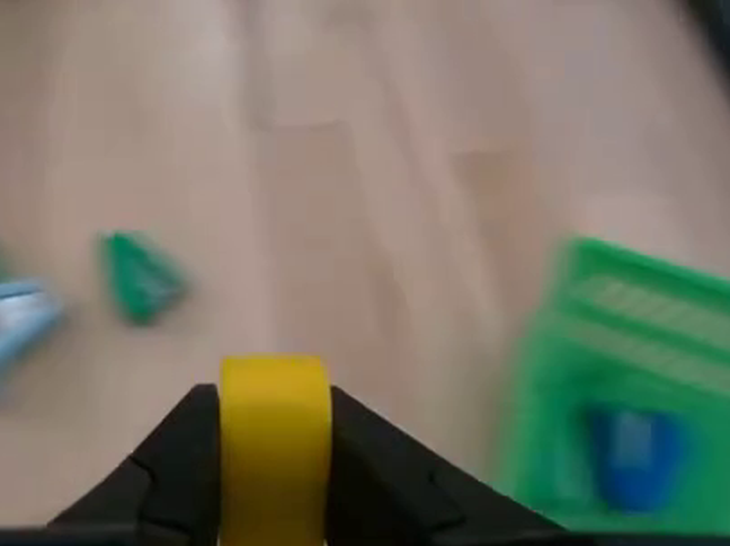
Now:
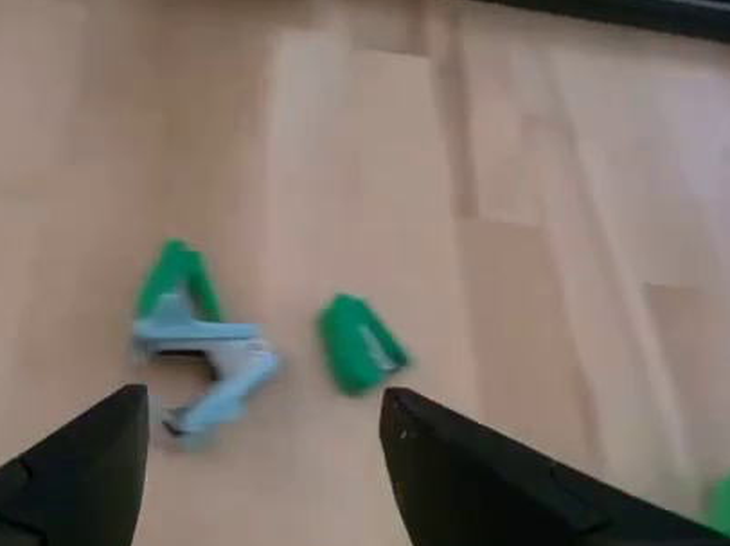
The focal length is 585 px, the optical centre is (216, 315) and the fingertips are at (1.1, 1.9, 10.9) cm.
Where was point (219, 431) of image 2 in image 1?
out of view
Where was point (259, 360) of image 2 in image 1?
[34, 311]
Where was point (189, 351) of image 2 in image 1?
out of view
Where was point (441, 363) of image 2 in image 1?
[228, 279]
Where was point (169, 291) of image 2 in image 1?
out of view
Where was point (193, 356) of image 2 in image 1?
out of view
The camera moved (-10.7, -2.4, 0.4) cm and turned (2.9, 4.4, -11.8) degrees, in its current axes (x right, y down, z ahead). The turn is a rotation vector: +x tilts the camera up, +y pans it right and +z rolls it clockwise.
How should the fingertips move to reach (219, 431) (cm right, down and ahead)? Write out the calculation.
Same point in image 1: out of view, so can't triangulate
Depth by eye ≈ 22.2 cm
Right of the camera = (x - centre x) · depth / focal length = (219 - 216) · 22.2 / 585 = 0.1 cm
Down from the camera = (y - centre y) · depth / focal length = (431 - 315) · 22.2 / 585 = 4.4 cm
Offset = (right, down, depth) - fingertips = (0.1, 4.4, 22.2) - (1.1, 1.9, 10.9) = (-1.0, 2.5, 11.3) cm
Would the fingertips close on that exact spot? no
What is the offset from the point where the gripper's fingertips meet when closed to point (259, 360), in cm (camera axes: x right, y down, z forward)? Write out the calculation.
Same point in image 1: (34, 311)
Lens distortion: small
With the camera's turn undone = (34, 311) rotated by (-2.9, -4.4, 11.8) degrees = (-14, 298)
Disparity in x = -14 - 259 = -273 px
Pixels from centre = -14 - 216 = -230 px
Depth = (focal length · move right - pixels from centre · move ahead) / disparity = (585 · (-10.7) - (-230) · 0.4) / (-273) = (-6259.5 - (-92)) / (-273) = -6167.5 / (-273) = 22.6 cm
Right of the camera = (x - centre x) · depth / focal length = (259 - 216) · 22.6 / 585 = 1.7 cm
Down from the camera = (y - centre y) · depth / focal length = (360 - 315) · 22.6 / 585 = 1.7 cm
Offset = (right, down, depth) - fingertips = (1.7, 1.7, 22.6) - (1.1, 1.9, 10.9) = (0.6, -0.2, 11.7) cm
Would the fingertips close on that exact spot? no
